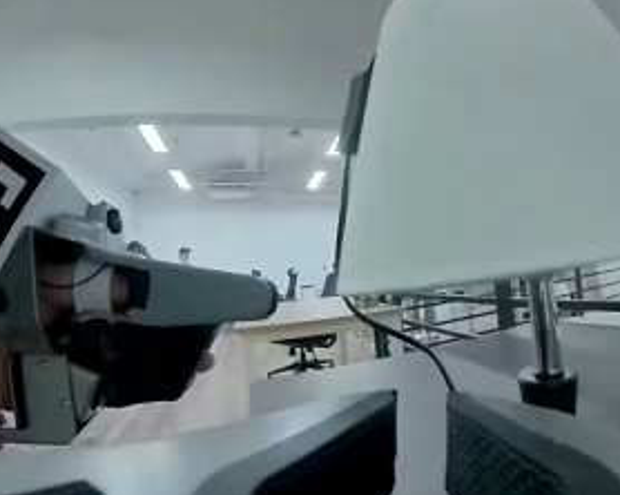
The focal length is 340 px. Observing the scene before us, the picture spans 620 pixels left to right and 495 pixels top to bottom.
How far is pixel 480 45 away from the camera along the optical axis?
0.376ft

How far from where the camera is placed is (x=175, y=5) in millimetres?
2744

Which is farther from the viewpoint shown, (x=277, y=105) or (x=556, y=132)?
(x=277, y=105)

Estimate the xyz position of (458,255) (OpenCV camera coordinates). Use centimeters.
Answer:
(4.9, 0.3, 10.6)

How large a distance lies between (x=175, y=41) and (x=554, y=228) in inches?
134.99

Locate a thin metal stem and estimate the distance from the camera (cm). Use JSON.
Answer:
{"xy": [545, 328], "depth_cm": 15.6}

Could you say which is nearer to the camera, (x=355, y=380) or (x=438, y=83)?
(x=438, y=83)

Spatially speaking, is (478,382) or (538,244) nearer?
(538,244)

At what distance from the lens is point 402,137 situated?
146mm

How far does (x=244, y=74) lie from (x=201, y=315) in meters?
3.04

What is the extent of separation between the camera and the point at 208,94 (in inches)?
108.07

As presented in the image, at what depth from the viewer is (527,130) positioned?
0.318 ft

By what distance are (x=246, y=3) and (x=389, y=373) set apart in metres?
3.35

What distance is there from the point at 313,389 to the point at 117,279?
549mm

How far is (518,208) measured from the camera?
9.2 centimetres

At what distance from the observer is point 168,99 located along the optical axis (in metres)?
2.70

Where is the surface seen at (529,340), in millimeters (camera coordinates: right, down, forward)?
(531, 243, 700)

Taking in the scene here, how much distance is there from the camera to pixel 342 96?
2883 mm
